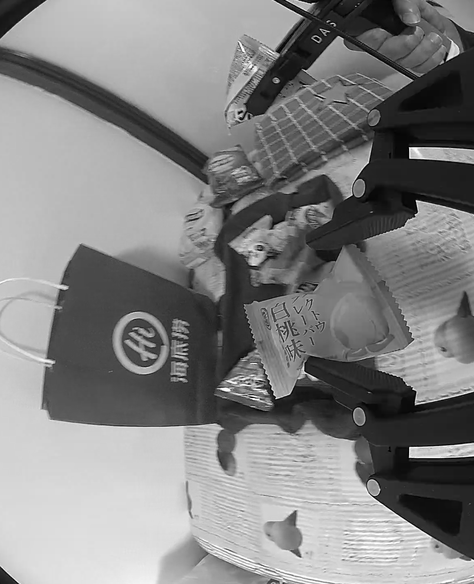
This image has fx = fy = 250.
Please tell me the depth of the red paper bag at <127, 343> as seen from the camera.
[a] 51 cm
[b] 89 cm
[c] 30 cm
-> [c]
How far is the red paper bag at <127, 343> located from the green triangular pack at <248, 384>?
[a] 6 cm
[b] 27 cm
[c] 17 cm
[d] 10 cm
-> [c]
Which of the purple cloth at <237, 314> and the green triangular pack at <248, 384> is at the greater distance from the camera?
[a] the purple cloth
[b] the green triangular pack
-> [a]
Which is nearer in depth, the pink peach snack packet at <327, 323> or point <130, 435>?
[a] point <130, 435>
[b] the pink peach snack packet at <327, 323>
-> [b]
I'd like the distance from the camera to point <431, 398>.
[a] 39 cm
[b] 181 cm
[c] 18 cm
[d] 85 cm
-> [c]
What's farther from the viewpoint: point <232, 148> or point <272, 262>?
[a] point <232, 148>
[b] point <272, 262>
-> [a]
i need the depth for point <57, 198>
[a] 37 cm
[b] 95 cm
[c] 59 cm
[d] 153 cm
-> [a]
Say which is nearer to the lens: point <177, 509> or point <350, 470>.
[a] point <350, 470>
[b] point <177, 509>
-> [a]
